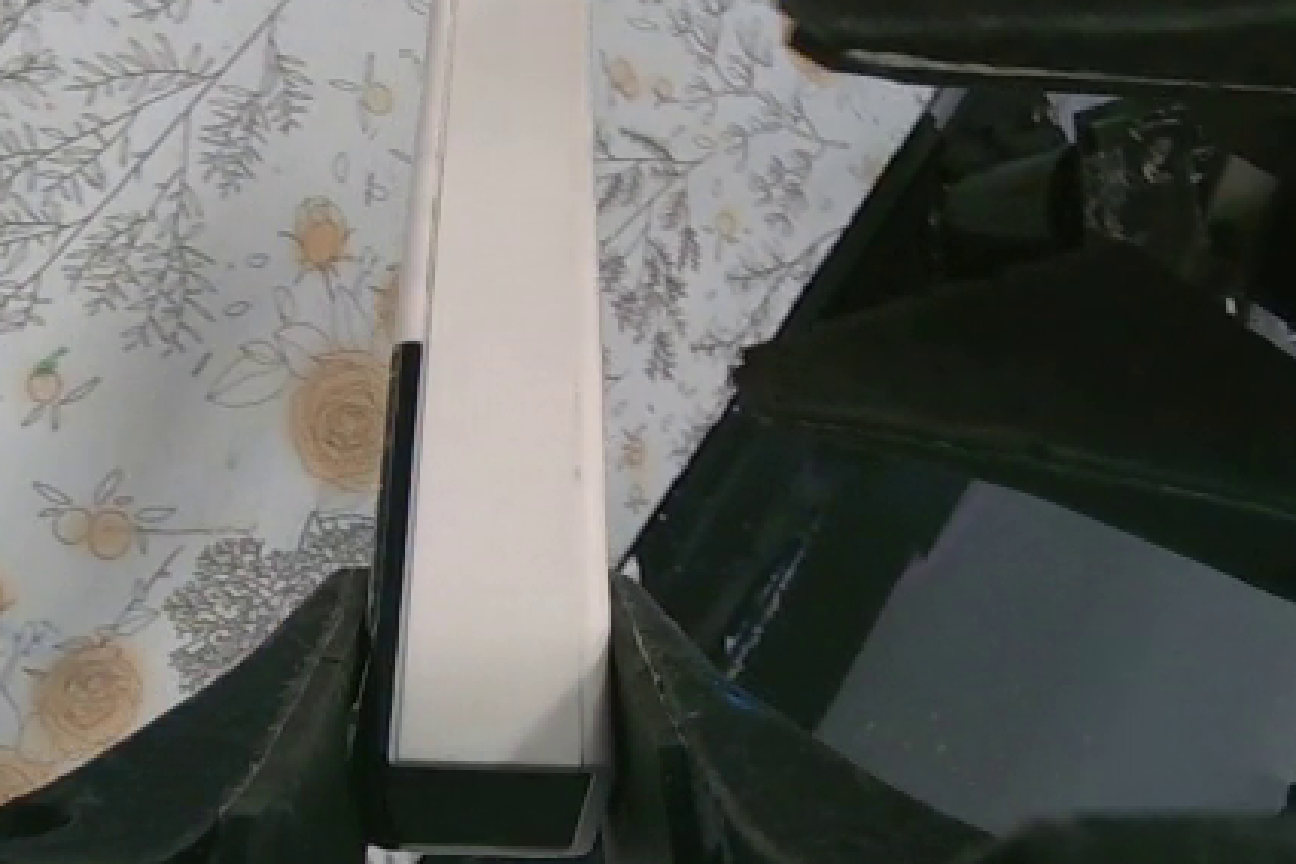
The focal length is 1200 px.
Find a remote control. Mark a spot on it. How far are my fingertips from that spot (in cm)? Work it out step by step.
Where the fingertips would meet: at (485, 596), depth ~ 14.9 cm
Remote control: at (506, 320), depth ~ 14.1 cm
Ahead = object depth - fingertip depth = 14.1 - 14.9 = -0.8 cm
Right of the fingertips ~ 0.3 cm
Down from the fingertips ~ -3.3 cm
Total distance = sqrt(ahead**2 + right**2 + down**2) = sqrt((-0.8)**2 + 0.3**2 + (-3.3)**2) = 3.4 cm
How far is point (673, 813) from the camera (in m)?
0.074
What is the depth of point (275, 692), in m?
0.100
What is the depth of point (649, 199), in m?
0.422
